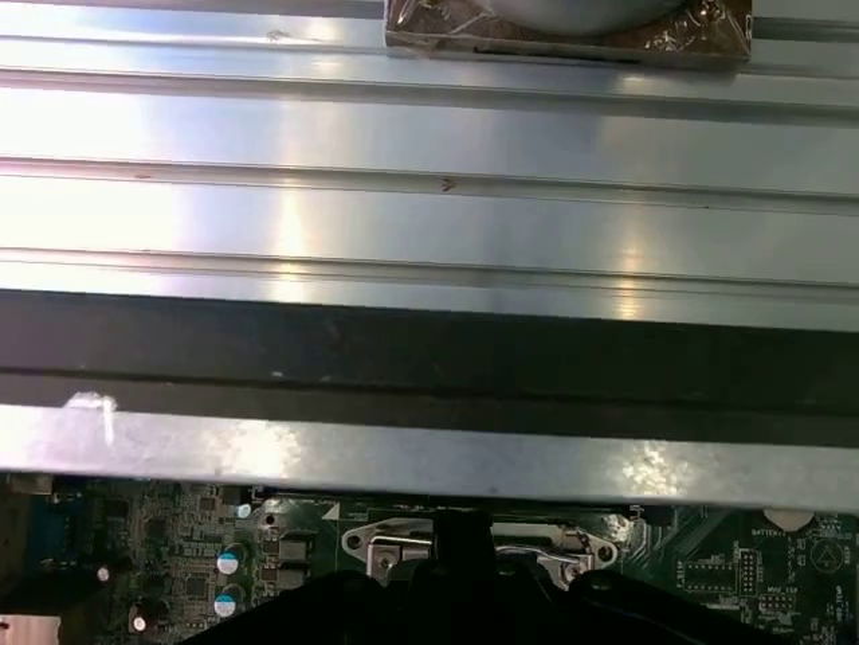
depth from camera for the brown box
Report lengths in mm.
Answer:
about 225 millimeters
